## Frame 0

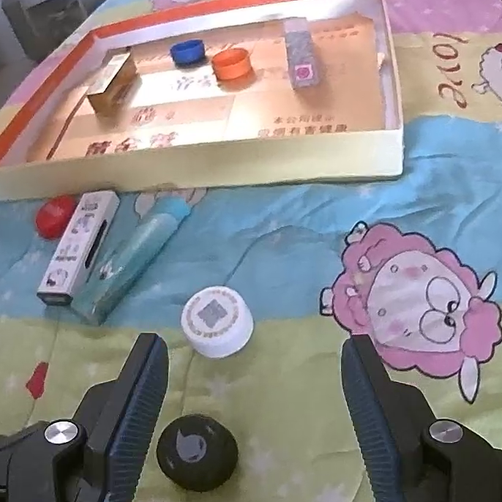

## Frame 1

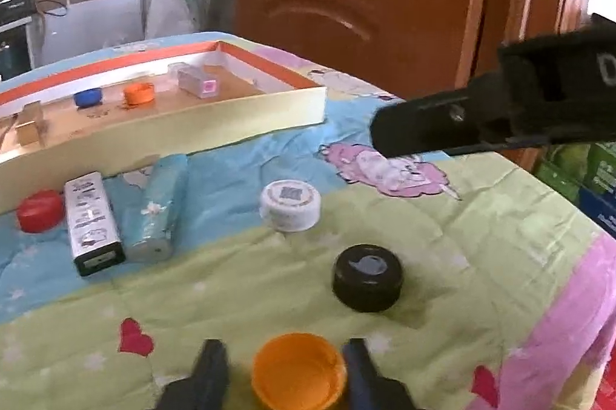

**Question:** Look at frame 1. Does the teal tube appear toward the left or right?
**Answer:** left

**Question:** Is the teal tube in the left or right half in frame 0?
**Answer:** left

